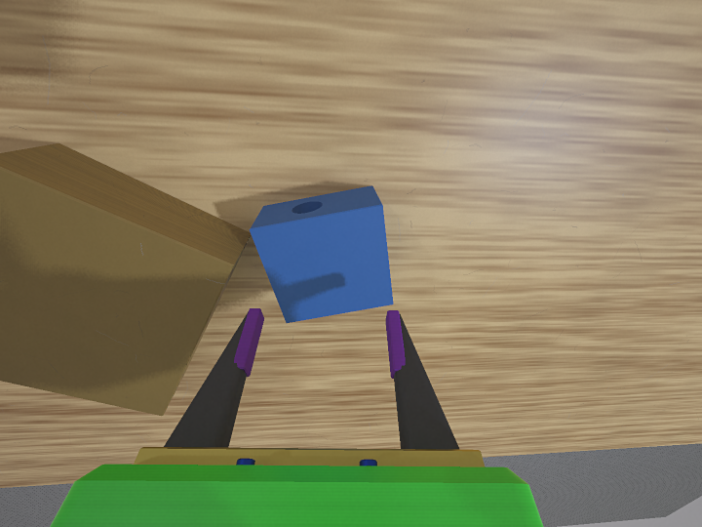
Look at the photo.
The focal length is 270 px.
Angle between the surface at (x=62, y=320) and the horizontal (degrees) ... 0 degrees
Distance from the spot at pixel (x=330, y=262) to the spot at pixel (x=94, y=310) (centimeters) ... 13 centimetres
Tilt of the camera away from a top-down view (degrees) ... 32 degrees
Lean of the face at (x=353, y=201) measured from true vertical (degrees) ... 0 degrees
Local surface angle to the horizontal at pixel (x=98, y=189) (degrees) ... 90 degrees
